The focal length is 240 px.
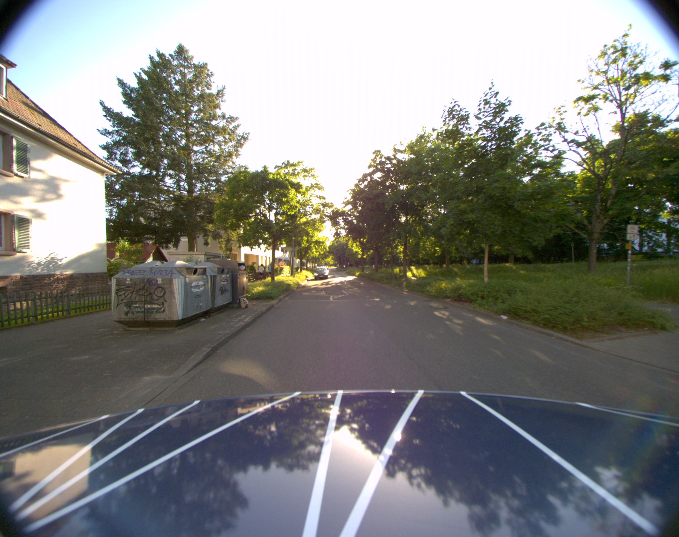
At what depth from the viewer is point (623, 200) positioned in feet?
66.0

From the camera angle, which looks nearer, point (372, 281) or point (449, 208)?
point (449, 208)

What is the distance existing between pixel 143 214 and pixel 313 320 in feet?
65.8

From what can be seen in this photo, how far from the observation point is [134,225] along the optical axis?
65.0 ft

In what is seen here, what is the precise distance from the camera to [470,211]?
28.7ft

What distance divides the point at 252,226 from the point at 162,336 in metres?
12.8

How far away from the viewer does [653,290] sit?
27.4 feet

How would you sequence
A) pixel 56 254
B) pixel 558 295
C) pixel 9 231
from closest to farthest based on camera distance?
pixel 558 295
pixel 9 231
pixel 56 254

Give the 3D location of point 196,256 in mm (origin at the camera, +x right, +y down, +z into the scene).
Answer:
(-12510, -1260, 20588)

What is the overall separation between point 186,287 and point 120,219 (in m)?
20.1

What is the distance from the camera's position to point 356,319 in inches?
300

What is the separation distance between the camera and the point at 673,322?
6.15 meters

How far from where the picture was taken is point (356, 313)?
338 inches

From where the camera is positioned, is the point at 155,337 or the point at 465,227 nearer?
the point at 155,337

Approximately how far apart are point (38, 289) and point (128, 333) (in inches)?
317

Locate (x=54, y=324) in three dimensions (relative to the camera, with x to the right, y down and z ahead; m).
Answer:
(-8.18, 1.52, 6.80)

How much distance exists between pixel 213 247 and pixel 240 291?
1134 inches

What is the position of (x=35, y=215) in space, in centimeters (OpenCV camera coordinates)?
(-1190, -218, 930)

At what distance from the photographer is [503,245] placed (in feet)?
29.5

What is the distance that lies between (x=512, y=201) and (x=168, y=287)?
33.7 feet

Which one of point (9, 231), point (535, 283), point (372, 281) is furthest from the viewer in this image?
point (372, 281)

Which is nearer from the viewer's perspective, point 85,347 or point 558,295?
point 85,347

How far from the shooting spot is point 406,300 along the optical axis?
12.0 meters
